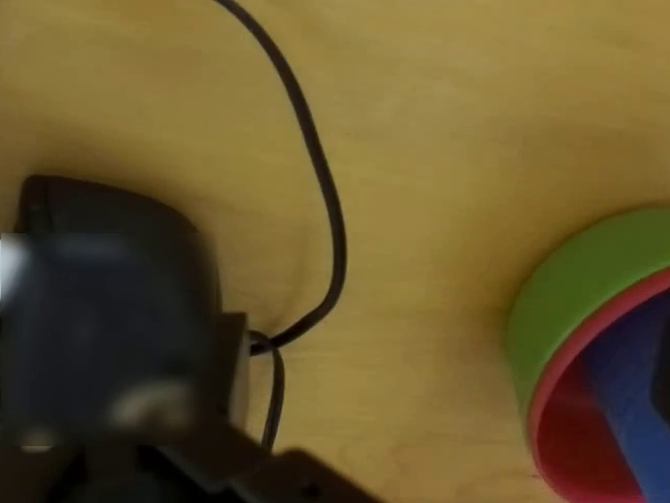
(1) What's the distance to the green bowl at (596, 282) from the camera position, in cm?
Solution: Approximately 25.8 centimeters.
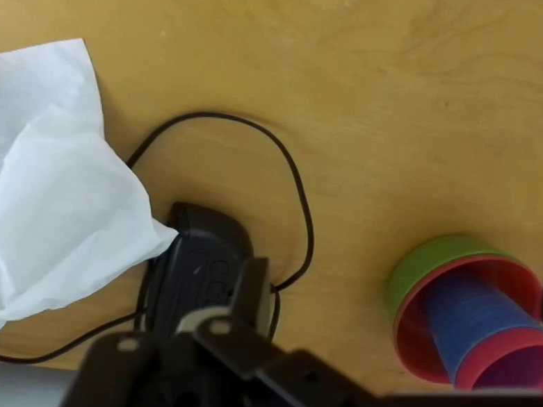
(2) What's the distance to the cup at (474, 311) from the camera position, in cm?
Solution: Approximately 34.6 centimeters.
